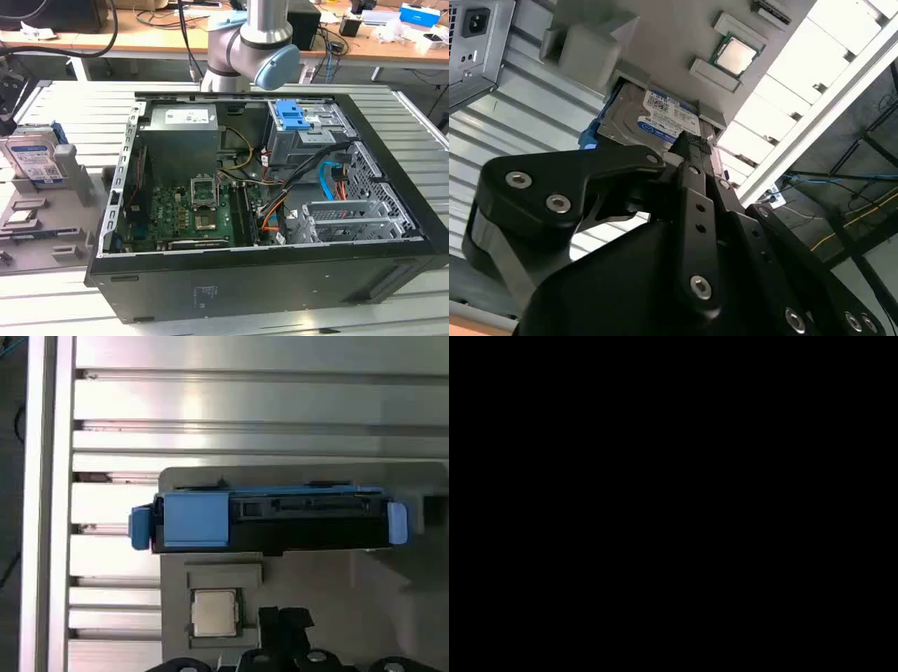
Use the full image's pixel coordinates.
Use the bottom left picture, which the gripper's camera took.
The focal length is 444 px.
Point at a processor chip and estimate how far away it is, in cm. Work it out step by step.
Pixel: (213, 611)
Edge pixels: (214, 590), (214, 636)
Size in pixels = 636 - 590 = 46 px
Physical size ≈ 3.3 cm
Distance = focal length * physical size / size in pixels = 444 * 3.3 / 46 = 31.9 cm
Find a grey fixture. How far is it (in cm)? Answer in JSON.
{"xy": [366, 577], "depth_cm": 32.8}
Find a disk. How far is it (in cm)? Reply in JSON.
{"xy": [278, 519], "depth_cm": 18.4}
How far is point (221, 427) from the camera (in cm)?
34.3
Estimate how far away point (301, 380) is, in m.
0.34
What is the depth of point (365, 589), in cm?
32.8
